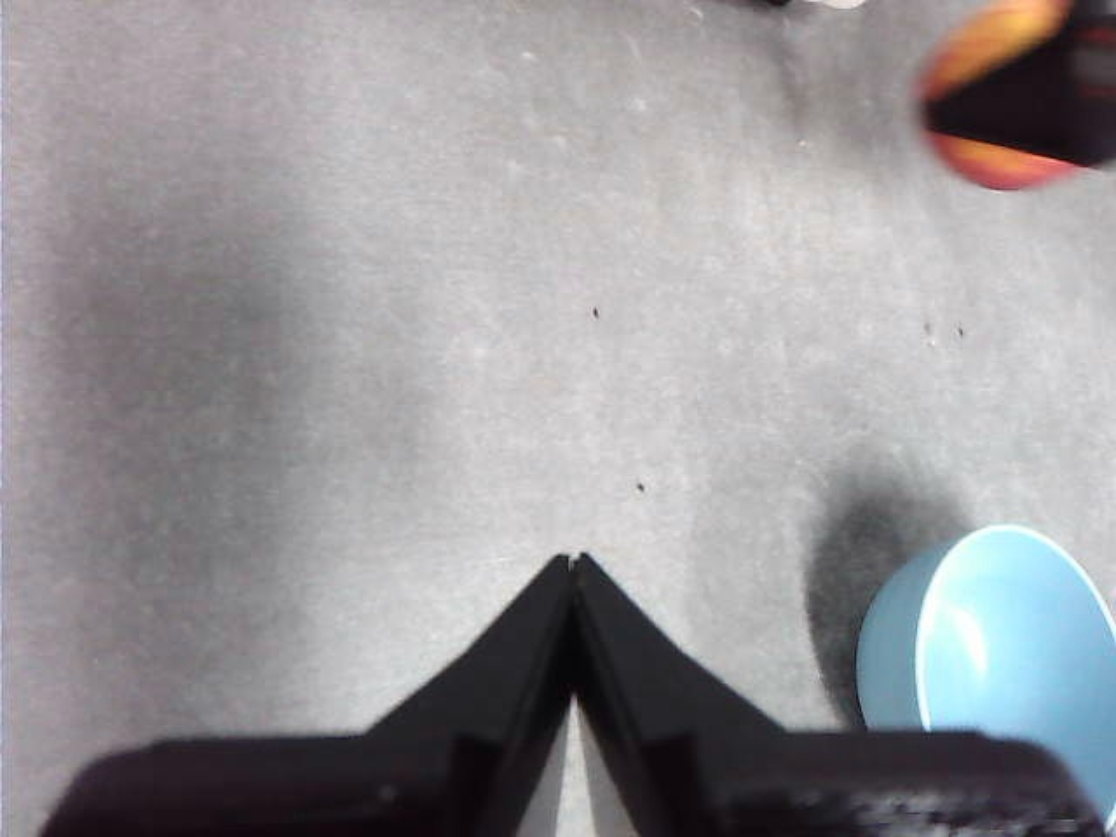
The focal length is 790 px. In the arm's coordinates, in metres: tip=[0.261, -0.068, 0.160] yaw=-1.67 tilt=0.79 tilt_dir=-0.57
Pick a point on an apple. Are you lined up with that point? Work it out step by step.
Apple: pixel (1000, 161)
Spot straight below the gripper: (379, 652)
Offset right in the image ≈ 0.197 m
Offset up in the image ≈ 0.173 m
Image right, in the arm's axes = (cos(yaw), sin(yaw)) = (cos(-1.67), sin(-1.67)) = (-0.099, -0.995)
Image up, in the arm's axes = (-sin(yaw), cos(yaw)) = (0.995, -0.099)
Move = offset right * image right + offset up * image up = 0.197 * (-0.099, -0.995) + 0.173 * (0.995, -0.099) = (0.153, -0.213) m
Goal = tip + move = (0.261, -0.068) + (0.153, -0.213) = (0.414, -0.281) m
Length of the move = sqrt(0.153^2 + (-0.213)^2) = 0.262 m
Lined up (within 0.02 m)? 0.262 >= 0.02, so no
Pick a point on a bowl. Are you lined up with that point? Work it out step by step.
Bowl: pixel (989, 644)
Spot straight below the gripper: (379, 652)
Offset right in the image ≈ 0.267 m
Offset up in the image ≈ 0.005 m
Image right, in the arm's axes = (cos(yaw), sin(yaw)) = (cos(-1.67), sin(-1.67)) = (-0.099, -0.995)
Image up, in the arm's axes = (-sin(yaw), cos(yaw)) = (0.995, -0.099)
Move = offset right * image right + offset up * image up = 0.267 * (-0.099, -0.995) + 0.005 * (0.995, -0.099) = (-0.021, -0.266) m
Goal = tip + move = (0.261, -0.068) + (-0.021, -0.266) = (0.240, -0.334) m
Length of the move = sqrt((-0.021)^2 + (-0.266)^2) = 0.267 m
Lined up (within 0.02 m)? 0.267 >= 0.02, so no
